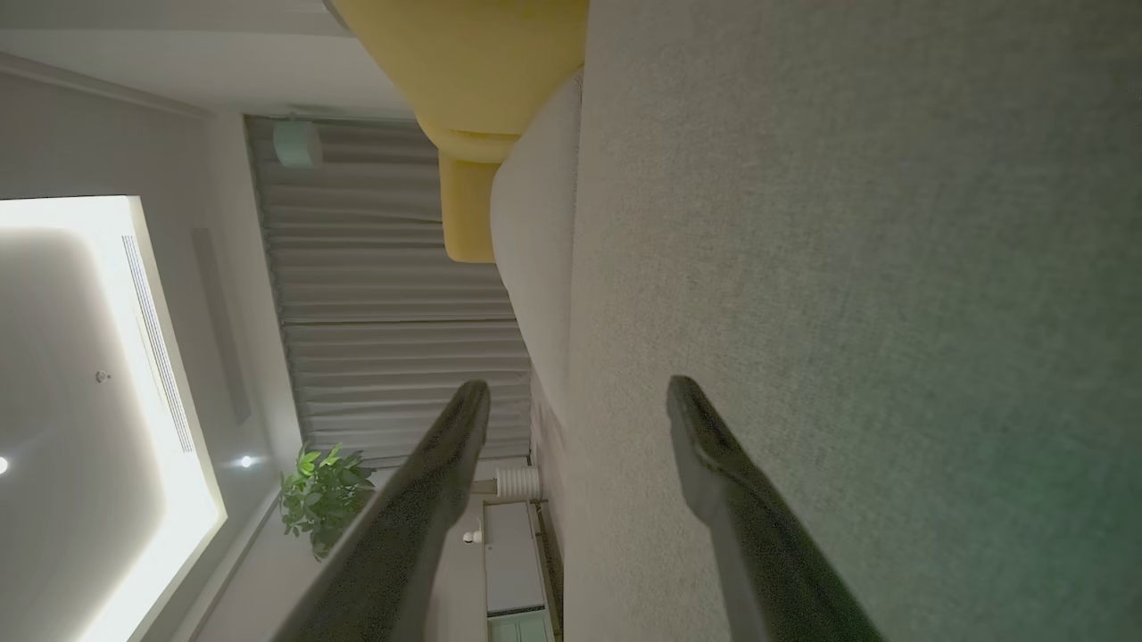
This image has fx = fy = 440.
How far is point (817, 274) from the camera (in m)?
0.12
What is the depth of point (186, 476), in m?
2.98
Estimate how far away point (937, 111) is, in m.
0.09
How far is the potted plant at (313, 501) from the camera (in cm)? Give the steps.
True size ≈ 68.0 cm
Edge pixels: (291, 532), (347, 456)
Size in the image = √((347 - 291)² + (532 - 456)²) = 94 px
Distance = focal length · true size / size in the image = 440 · 68.0 / 94 = 318.3 cm
